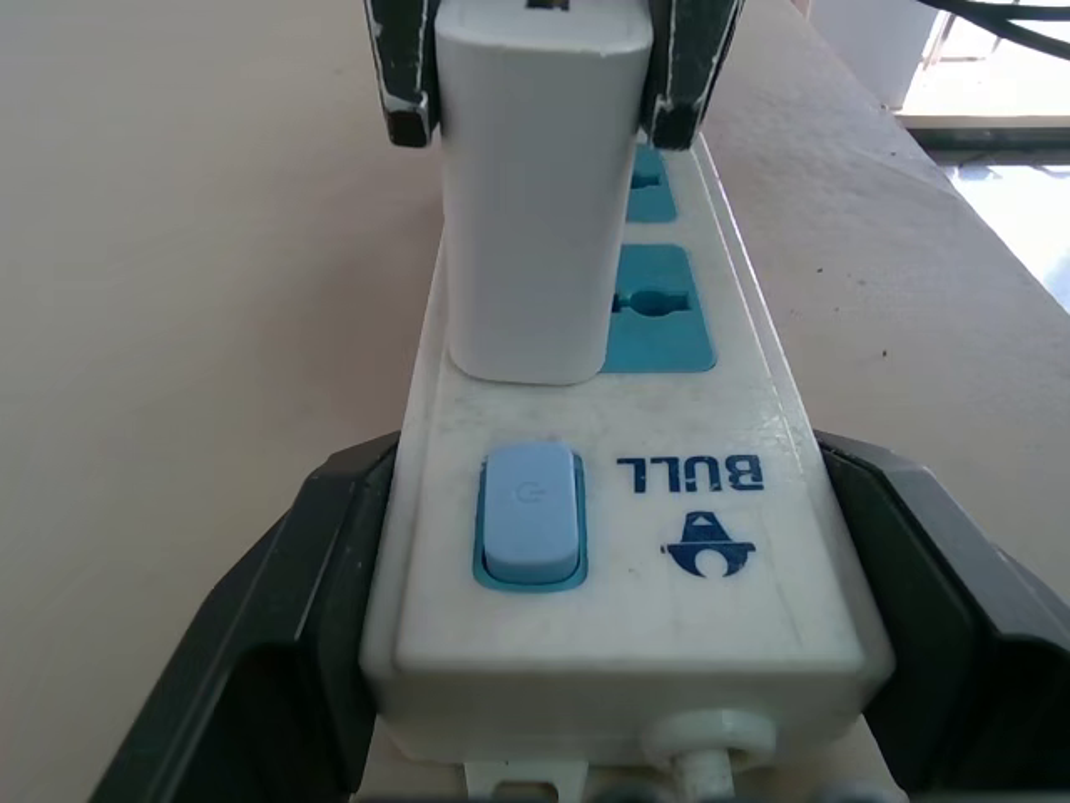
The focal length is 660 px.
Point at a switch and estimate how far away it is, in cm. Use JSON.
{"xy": [529, 514], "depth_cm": 7.8}
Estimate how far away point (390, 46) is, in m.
0.071
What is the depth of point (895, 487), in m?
0.076
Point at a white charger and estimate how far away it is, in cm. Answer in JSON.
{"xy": [540, 184], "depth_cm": 7.9}
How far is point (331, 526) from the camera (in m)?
0.073
